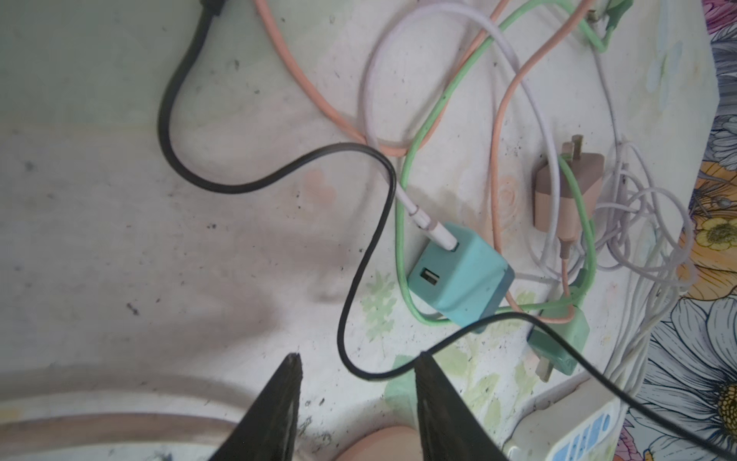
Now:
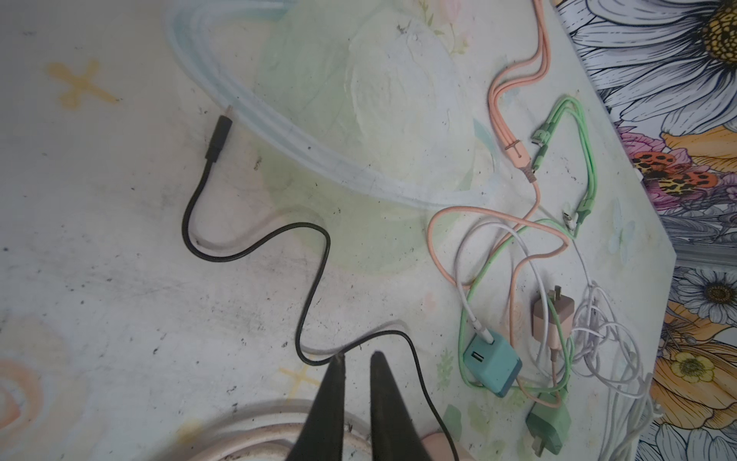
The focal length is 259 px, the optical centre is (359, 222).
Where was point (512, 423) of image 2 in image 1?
[507, 349]
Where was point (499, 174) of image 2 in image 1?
out of view
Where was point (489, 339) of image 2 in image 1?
[449, 242]
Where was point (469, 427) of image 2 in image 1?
hidden
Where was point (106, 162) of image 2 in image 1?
out of view
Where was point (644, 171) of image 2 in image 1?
out of view
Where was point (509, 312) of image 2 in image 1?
[491, 193]
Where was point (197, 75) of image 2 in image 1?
out of view
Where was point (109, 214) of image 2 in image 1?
out of view
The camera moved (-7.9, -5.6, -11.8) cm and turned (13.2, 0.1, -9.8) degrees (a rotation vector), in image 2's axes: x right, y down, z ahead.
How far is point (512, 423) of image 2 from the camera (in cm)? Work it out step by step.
Match in image 1: (507, 349)
Lens distortion: small, but non-square pixels can throw off triangulation
Depth ≈ 30.1 cm
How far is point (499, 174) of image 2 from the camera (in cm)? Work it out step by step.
Match in image 1: out of view, so can't triangulate
Depth ≈ 26.7 cm
